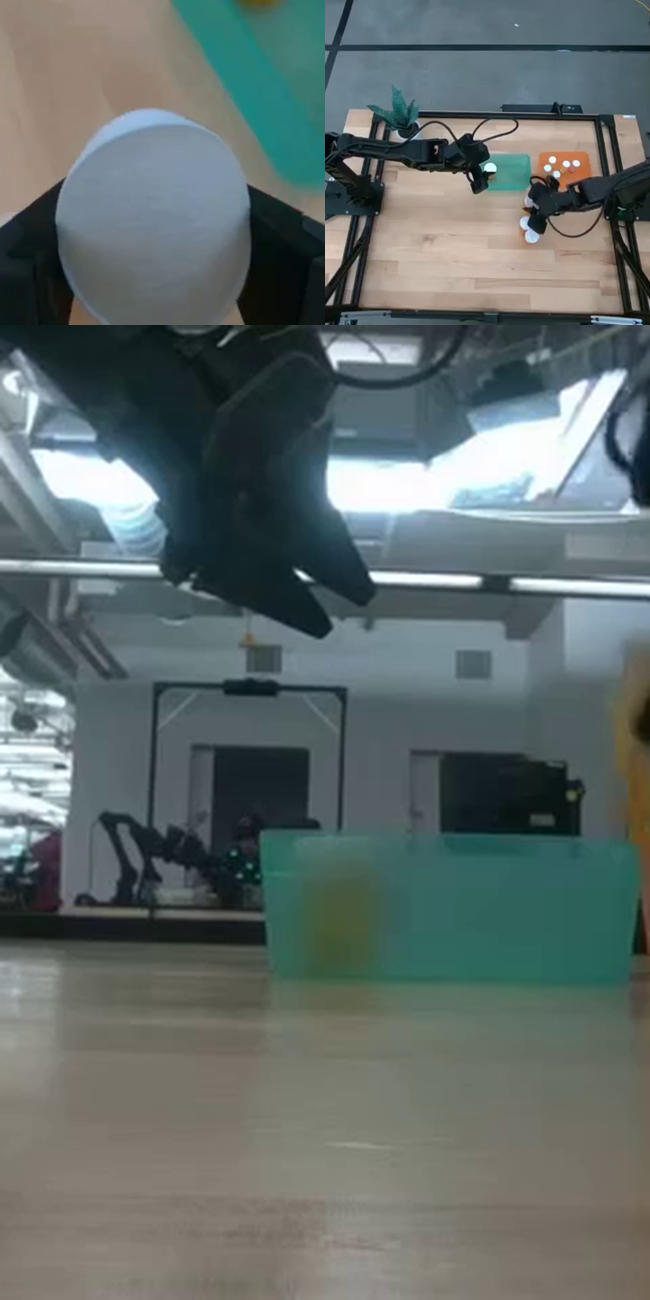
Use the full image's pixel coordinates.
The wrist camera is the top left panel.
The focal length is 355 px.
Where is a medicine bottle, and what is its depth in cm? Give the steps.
Pixel: (151, 221)
Edges: (56, 216), (249, 216)
Size in pixels = 249 - 56 = 193 px
True size ~ 4.3 cm
Depth = focal length * true size / size in pixels = 355 * 4.3 / 193 = 7.9 cm
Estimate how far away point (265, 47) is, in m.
0.22
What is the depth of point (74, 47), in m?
0.23
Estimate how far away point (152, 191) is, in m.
0.07
